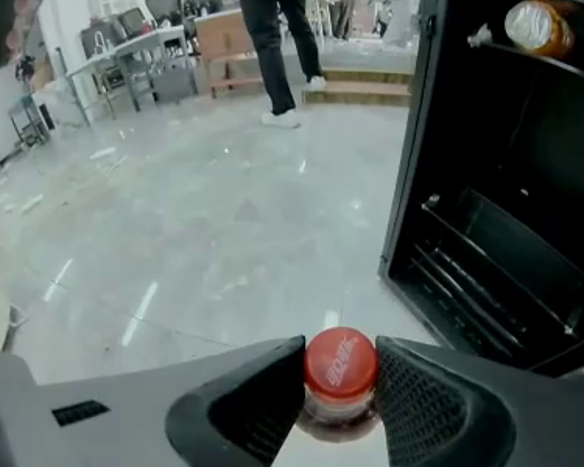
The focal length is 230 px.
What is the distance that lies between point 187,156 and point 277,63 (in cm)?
71.0

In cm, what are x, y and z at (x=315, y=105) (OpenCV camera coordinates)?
(14.9, -98.6, 166.4)

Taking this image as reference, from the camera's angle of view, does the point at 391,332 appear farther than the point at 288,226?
No

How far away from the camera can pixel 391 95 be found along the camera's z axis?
157.1 centimetres

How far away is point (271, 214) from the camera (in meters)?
0.832

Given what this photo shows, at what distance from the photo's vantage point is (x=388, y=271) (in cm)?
51.4

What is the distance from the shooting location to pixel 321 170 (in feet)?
3.270

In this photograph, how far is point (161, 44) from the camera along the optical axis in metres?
2.016

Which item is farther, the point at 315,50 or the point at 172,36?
the point at 172,36

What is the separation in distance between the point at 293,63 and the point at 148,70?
1667 mm

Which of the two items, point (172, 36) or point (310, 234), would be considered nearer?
point (310, 234)

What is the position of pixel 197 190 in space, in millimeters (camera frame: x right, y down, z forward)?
(-408, -179, 996)

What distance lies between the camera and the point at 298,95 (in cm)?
189.3

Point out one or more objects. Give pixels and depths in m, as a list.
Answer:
- fridge [547, 238]: 0.271 m
- soda bottle [340, 372]: 0.085 m

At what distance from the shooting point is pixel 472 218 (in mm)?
413

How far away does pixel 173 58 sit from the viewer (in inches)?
86.62

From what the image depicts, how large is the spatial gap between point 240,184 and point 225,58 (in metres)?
1.681

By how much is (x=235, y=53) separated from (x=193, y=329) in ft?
7.298
